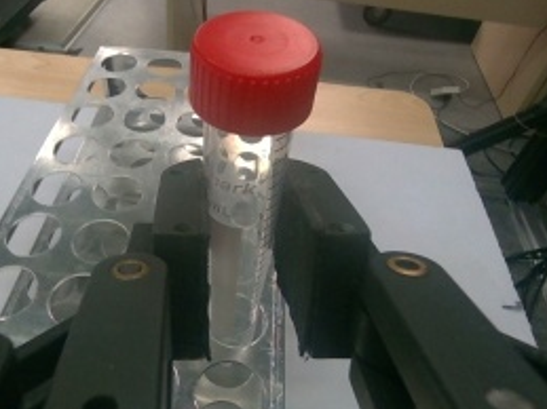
1. The cap width?
1.8 centimetres
2. Along the viewing direction, how far away is the cap?
(A) 6.6 centimetres
(B) 3.2 centimetres
(A) 6.6 centimetres
